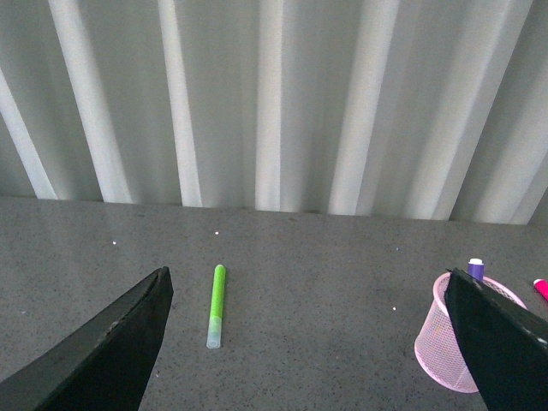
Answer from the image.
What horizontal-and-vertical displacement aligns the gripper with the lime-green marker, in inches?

Left 3.3 in and down 10.2 in

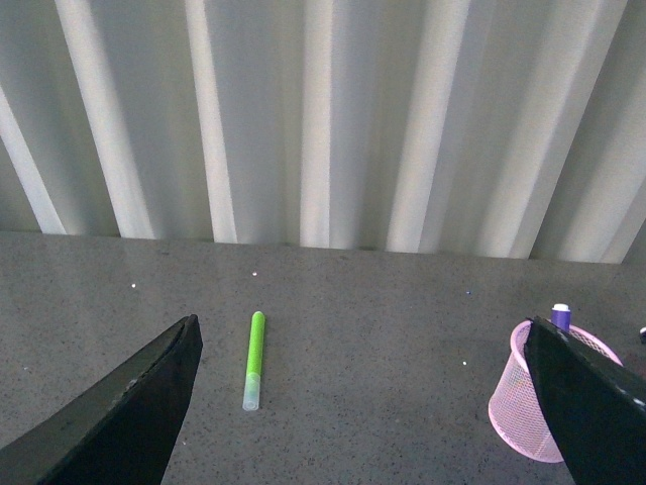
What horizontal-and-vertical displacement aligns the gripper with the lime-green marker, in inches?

Left 3.3 in and down 10.2 in

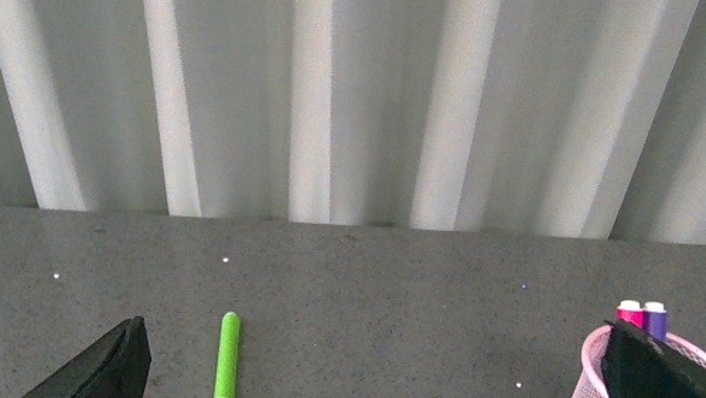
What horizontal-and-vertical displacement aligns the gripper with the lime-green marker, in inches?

Left 3.3 in and down 10.2 in

